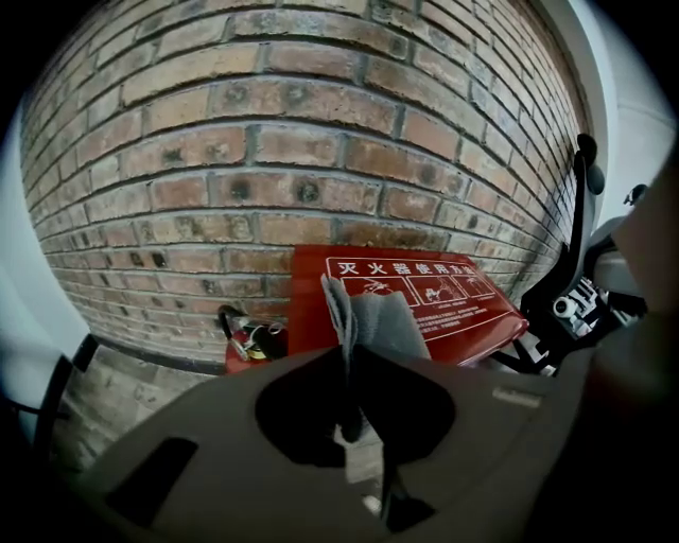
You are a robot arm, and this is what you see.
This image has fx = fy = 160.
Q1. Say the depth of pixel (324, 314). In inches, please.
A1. ~5.6 in

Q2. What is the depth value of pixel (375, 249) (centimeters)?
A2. ~24.2 cm

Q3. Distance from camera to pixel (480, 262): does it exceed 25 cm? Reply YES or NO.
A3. YES

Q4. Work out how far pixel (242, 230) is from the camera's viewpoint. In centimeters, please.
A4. ~21.5 cm

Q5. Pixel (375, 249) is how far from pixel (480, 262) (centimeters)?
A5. ~37.7 cm

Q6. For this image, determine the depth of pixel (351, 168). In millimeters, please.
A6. ~199 mm

